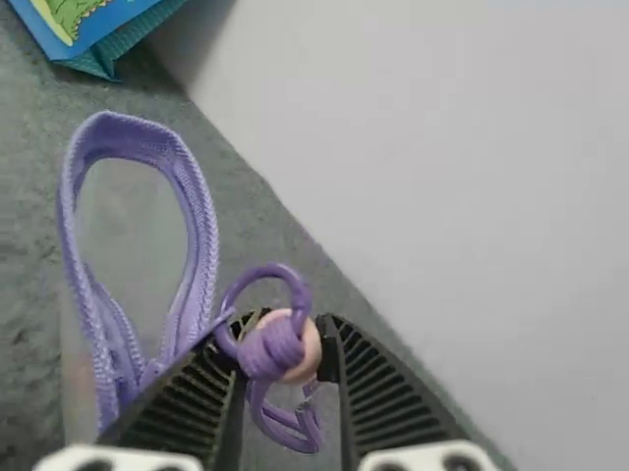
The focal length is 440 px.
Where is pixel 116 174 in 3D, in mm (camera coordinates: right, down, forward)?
(-201, -60, 430)

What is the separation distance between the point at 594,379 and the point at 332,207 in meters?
0.313

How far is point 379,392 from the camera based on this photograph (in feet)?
0.306

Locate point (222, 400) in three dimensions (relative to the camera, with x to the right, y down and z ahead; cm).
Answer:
(-2.1, 3.4, 9.1)

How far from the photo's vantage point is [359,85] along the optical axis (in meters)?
0.481

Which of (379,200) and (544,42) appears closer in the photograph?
(544,42)

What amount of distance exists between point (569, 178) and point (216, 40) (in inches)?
17.60

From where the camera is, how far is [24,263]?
0.320 m

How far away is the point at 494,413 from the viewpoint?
1.543 ft

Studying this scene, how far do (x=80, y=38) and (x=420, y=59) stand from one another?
0.384 metres

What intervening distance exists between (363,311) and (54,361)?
1.009 feet

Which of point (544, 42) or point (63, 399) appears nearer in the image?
point (63, 399)

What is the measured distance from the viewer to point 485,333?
45.8 cm

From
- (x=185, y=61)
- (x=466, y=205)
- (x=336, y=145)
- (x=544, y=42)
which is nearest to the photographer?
(x=544, y=42)

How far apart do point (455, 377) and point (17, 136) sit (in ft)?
1.603

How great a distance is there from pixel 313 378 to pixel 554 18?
39.4 cm

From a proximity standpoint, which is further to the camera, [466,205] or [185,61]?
[185,61]

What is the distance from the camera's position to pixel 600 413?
414 millimetres

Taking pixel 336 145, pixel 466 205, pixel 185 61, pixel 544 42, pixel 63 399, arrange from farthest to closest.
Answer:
pixel 185 61, pixel 336 145, pixel 466 205, pixel 544 42, pixel 63 399

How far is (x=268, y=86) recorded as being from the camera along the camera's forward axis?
21.45 inches

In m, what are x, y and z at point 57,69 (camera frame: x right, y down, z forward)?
(-0.292, -0.183, 0.486)

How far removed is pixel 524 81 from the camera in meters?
0.395

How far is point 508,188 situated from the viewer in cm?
41.8
